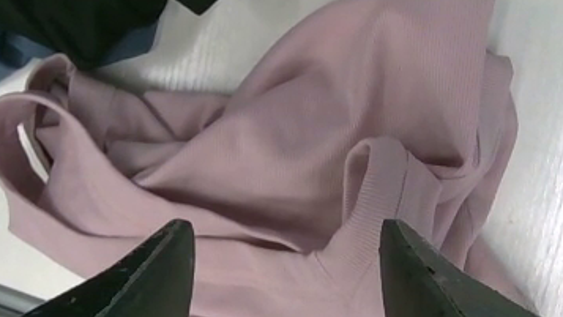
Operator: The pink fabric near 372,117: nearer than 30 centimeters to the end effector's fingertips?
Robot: Yes.
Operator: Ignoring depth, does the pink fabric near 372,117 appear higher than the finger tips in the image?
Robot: Yes.
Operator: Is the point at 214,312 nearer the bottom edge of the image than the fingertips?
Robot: Yes.
